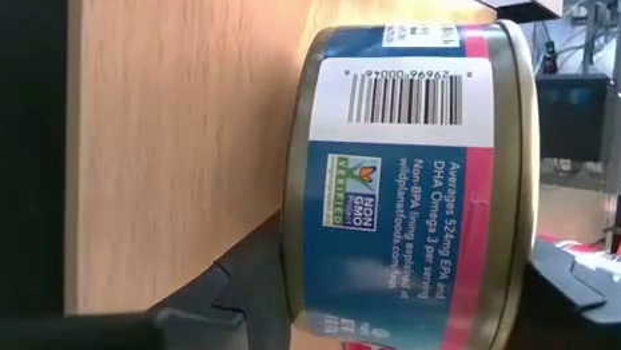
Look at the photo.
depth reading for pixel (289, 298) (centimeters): 9
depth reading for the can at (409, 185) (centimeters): 8
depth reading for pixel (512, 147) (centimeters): 7
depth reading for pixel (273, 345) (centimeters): 8
